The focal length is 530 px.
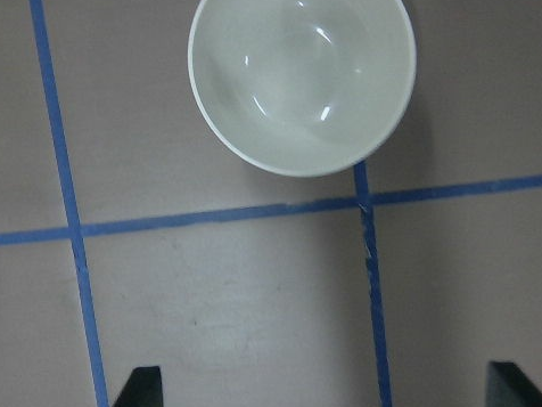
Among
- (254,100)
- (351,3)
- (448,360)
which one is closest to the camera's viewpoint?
(351,3)

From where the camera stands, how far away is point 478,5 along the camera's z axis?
0.401 metres

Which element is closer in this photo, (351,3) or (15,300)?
(351,3)

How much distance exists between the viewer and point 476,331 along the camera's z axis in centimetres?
44.2

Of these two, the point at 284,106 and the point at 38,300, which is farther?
the point at 38,300

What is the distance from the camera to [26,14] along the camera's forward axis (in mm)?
416

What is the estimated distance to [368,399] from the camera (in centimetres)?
45.5

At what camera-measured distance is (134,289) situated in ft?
1.470

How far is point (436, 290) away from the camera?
437mm

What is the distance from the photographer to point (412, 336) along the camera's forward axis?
0.445 m

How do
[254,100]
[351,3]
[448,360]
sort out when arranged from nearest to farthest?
[351,3], [254,100], [448,360]

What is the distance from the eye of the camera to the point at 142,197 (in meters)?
0.436

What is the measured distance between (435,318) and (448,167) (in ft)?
0.416

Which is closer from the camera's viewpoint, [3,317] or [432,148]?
[432,148]

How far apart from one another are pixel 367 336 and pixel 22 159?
12.63 inches

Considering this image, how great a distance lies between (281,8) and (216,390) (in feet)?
1.052

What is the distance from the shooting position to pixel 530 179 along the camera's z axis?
0.420 m

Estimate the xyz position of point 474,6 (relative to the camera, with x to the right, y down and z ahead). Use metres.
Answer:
(0.157, -0.152, 0.401)

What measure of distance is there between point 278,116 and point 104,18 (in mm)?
158

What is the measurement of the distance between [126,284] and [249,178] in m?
0.137

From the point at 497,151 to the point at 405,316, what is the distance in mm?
154

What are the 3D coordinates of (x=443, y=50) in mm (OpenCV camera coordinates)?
(135, -120, 408)

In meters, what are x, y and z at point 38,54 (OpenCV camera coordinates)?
(-0.186, -0.119, 0.420)
